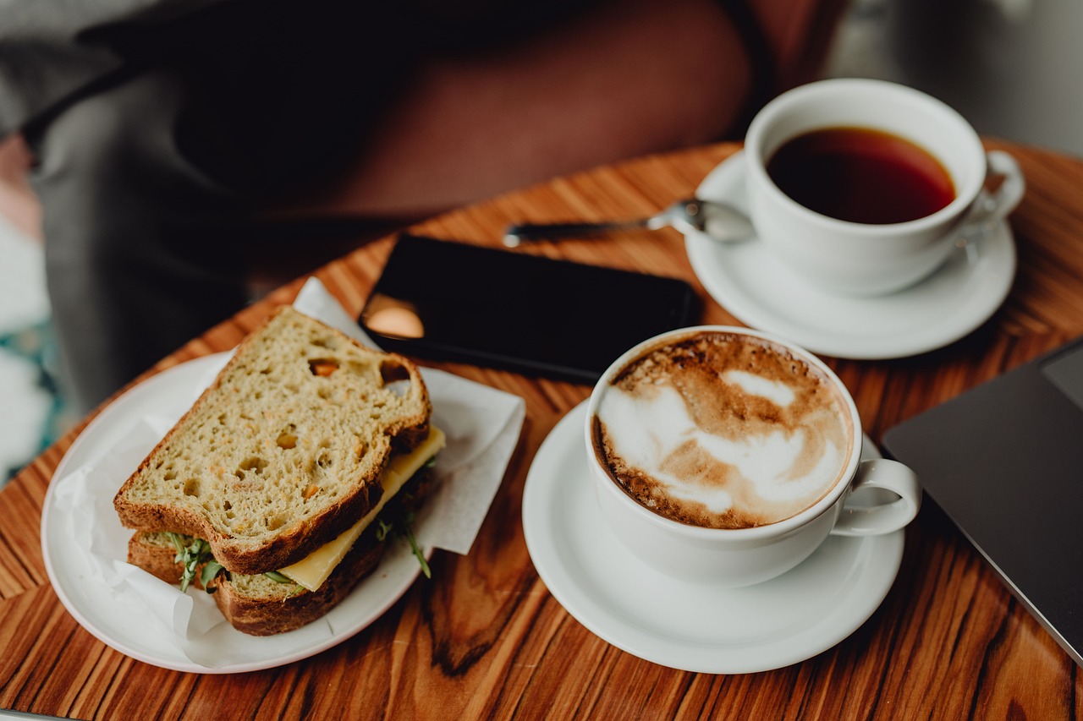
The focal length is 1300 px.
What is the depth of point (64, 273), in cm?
78.7
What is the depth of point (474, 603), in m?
0.52
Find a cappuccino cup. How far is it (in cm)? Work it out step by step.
Location: (734, 456)
Opposite edges: (588, 417), (916, 505)
Apparent span = sqrt((916 - 588)**2 + (505 - 417)**2) = 340 px
Actual span ~ 12.7 cm
Distance from the camera = focal length * actual span / apparent span = 1300 * 12.7 / 340 = 48.6 cm
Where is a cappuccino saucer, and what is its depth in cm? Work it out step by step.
Location: (679, 603)
Opposite edges: (523, 528), (858, 625)
Apparent span = sqrt((858 - 523)**2 + (625 - 528)**2) = 349 px
Actual span ~ 13.4 cm
Distance from the camera = focal length * actual span / apparent span = 1300 * 13.4 / 349 = 49.9 cm
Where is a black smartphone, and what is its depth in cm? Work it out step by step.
Location: (519, 309)
Opposite edges: (370, 300), (691, 319)
Apparent span = sqrt((691 - 370)**2 + (319 - 300)**2) = 322 px
Actual span ~ 15.2 cm
Distance from the camera = focal length * actual span / apparent span = 1300 * 15.2 / 322 = 61.4 cm
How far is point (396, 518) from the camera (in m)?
0.53
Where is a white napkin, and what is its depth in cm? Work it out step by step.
Location: (196, 609)
Opposite edges: (82, 583), (518, 438)
Apparent span = sqrt((518 - 82)**2 + (583 - 438)**2) = 459 px
Actual span ~ 18.7 cm
Distance from the camera = focal length * actual span / apparent span = 1300 * 18.7 / 459 = 53.0 cm
